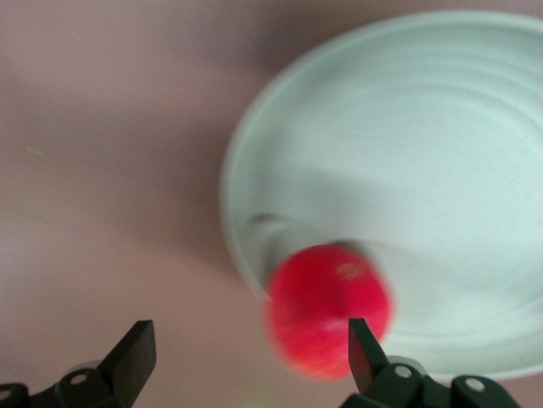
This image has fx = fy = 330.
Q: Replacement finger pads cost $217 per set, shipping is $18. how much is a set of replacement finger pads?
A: $217
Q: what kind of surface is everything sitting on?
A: a smooth, pinkish-brown surface
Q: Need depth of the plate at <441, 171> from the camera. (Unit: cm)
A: about 18.2 cm
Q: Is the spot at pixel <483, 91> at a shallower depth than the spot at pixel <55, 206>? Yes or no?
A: yes
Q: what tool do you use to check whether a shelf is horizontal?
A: a spirit level
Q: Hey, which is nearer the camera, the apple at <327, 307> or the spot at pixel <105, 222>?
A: the apple at <327, 307>
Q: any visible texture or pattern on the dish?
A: Yes, it has faint concentric curved rings.
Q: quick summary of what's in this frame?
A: A round red fruit-like object, probably an apple, sits at the edge of a pale green plate with black gripper fingers at the bottom of the frame.
